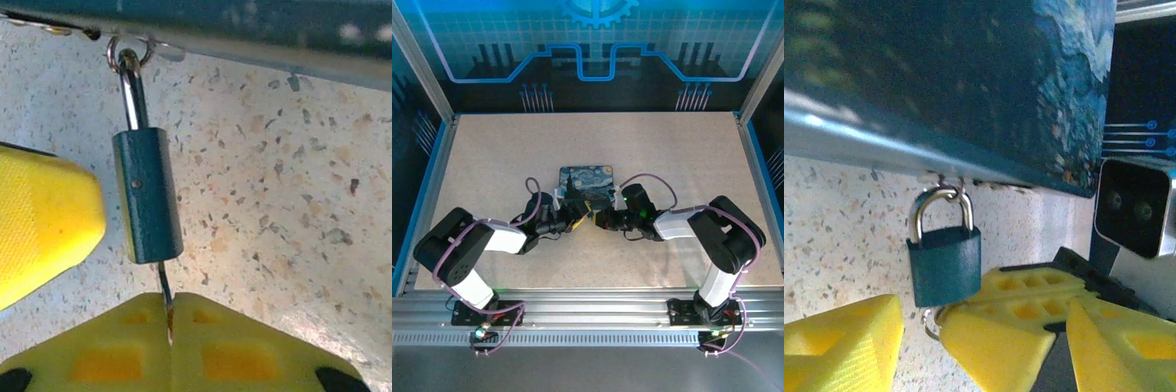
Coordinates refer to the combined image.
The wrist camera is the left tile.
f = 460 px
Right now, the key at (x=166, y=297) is 0.3 in from the gripper tips.
